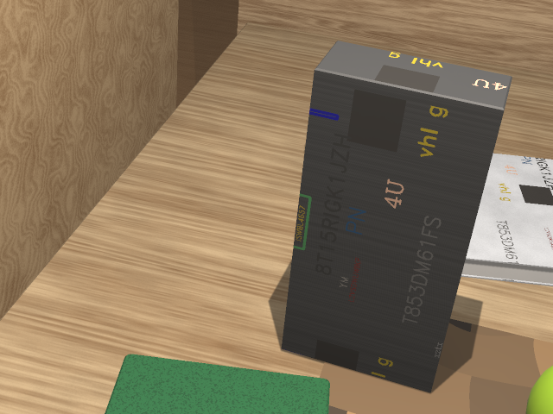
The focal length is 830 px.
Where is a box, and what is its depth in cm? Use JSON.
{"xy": [388, 208], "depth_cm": 40.3}
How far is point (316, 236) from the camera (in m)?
0.425
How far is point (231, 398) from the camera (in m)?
0.402
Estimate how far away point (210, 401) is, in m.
0.399
